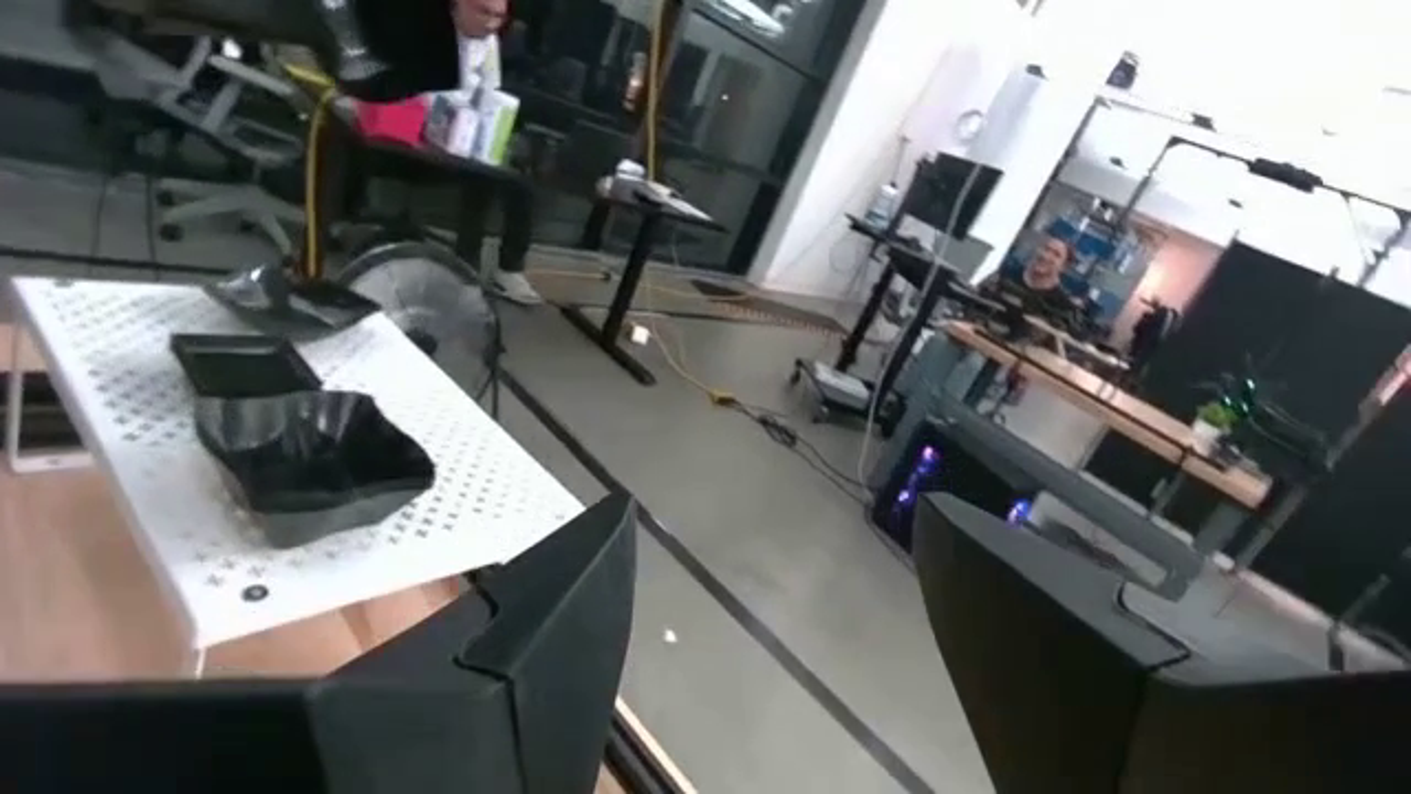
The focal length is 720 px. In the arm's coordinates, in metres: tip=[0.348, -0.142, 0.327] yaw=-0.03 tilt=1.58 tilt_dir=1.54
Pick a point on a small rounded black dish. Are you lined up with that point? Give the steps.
Small rounded black dish: pixel (325, 470)
Where the gripper would land if lowered vertically: below the image
Offset right in the image: about -0.166 m
Offset up in the image: about 0.239 m
Image right, in the arm's axes = (cos(yaw), sin(yaw)) = (cos(-0.03), sin(-0.03)) = (1.000, -0.030)
Image up, in the arm's axes = (-sin(yaw), cos(yaw)) = (0.030, 1.000)
Move = offset right * image right + offset up * image up = -0.166 * (1.000, -0.030) + 0.239 * (0.030, 1.000) = (-0.159, 0.244) m
New position = tip + move = (0.348, -0.142) + (-0.159, 0.244) = (0.189, 0.102) m
Length of the move = sqrt((-0.159)^2 + 0.244^2) = 0.291 m
Lined up (within 0.02 m)? 0.291 >= 0.02, so no
